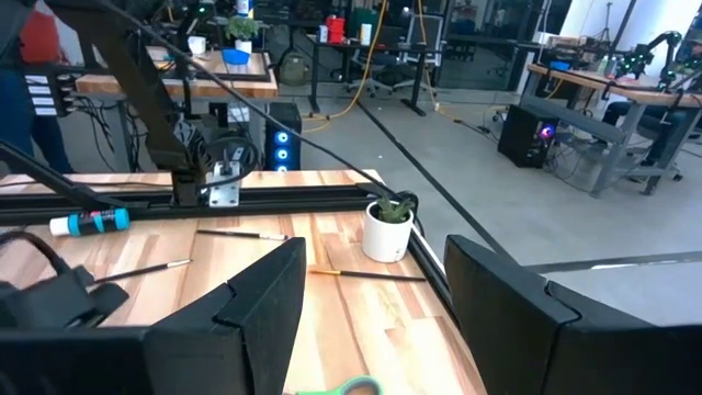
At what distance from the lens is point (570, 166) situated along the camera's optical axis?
3.272m

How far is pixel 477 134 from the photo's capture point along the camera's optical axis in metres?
4.036

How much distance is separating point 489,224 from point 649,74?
6.398 feet

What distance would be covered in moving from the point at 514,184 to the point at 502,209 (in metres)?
0.502

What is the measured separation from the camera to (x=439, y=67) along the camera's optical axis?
195.25 inches

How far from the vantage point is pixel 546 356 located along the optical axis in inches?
2.42

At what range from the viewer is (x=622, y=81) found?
2.748m

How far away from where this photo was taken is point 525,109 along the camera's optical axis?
127.81 inches

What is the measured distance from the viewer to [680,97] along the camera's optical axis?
2.611 meters

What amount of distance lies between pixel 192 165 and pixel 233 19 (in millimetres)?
1836

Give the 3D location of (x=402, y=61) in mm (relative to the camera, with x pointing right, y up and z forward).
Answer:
(676, 1706, 4587)

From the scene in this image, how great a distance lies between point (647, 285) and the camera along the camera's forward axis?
1.937 m

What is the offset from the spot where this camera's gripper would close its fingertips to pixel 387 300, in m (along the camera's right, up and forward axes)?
(0.043, -0.130, 0.393)

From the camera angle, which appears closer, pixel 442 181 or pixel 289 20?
pixel 442 181

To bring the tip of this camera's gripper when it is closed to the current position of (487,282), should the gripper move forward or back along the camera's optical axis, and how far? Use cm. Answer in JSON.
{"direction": "back", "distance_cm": 2.8}

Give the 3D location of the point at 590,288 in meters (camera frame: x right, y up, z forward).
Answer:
(1.284, -0.499, 1.879)

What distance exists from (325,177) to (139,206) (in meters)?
0.374

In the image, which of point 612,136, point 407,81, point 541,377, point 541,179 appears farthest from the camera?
point 407,81

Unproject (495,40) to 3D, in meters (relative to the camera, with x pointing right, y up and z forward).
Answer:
(1.967, 2.082, 4.778)

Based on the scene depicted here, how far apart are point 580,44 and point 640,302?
259.5 centimetres

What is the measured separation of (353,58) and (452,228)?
129.77 inches

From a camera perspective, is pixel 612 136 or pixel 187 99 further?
pixel 612 136

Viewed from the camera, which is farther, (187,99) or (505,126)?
(505,126)

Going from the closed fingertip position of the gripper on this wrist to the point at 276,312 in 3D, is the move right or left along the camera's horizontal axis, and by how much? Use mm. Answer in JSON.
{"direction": "left", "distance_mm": 26}

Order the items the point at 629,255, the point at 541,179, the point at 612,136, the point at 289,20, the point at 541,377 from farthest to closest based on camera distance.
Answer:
the point at 289,20
the point at 541,179
the point at 612,136
the point at 629,255
the point at 541,377

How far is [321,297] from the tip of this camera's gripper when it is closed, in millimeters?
408

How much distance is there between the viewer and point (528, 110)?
3.218 meters
